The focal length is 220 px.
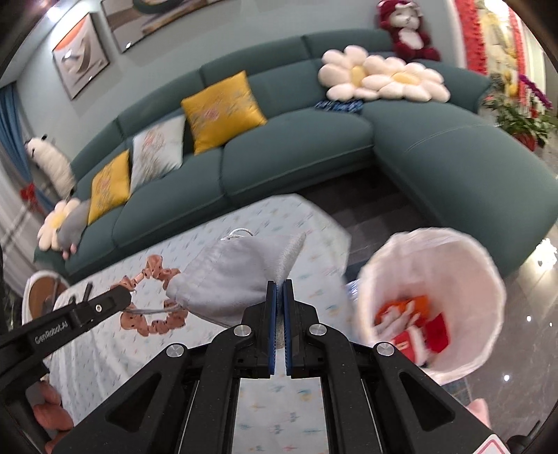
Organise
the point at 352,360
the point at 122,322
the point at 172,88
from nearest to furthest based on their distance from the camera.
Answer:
the point at 352,360
the point at 122,322
the point at 172,88

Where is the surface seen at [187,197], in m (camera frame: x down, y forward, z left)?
(-0.167, 0.890, 0.414)

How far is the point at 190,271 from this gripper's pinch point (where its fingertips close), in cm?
6.9

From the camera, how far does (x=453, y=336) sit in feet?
0.994

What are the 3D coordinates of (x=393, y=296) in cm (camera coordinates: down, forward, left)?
(13.5, 41.6, -24.9)

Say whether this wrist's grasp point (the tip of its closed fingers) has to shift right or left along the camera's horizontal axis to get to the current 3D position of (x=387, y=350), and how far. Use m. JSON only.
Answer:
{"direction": "right", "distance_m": 0.038}

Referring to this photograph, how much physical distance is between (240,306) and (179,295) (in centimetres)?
4.8

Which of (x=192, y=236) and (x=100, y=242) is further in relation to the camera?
(x=100, y=242)

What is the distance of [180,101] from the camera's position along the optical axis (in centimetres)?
112.1

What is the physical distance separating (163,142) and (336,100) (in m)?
1.032

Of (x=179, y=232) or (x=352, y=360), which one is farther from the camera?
(x=179, y=232)

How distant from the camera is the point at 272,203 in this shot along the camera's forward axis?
0.534 meters

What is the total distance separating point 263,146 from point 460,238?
828mm

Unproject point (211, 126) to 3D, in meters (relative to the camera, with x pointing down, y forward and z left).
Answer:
(-0.599, 1.046, 0.378)

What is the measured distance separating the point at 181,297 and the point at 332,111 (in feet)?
3.590

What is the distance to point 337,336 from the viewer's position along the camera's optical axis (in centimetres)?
7.4

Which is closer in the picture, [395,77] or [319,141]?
[319,141]

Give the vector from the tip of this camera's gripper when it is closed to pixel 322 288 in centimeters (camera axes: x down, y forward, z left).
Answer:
(5.1, 21.5, -6.8)

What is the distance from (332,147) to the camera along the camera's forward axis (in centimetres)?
83.5

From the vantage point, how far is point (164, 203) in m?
0.902

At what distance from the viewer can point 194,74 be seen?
105.5cm

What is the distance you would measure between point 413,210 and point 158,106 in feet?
5.495

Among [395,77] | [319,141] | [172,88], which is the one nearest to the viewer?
[319,141]

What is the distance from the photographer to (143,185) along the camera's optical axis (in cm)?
107.1

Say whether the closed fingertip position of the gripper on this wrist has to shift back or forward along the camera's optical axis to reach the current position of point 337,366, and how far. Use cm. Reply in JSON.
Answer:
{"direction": "back", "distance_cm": 7.1}

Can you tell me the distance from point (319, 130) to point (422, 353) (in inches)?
34.73

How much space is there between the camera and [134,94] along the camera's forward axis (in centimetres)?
106.2
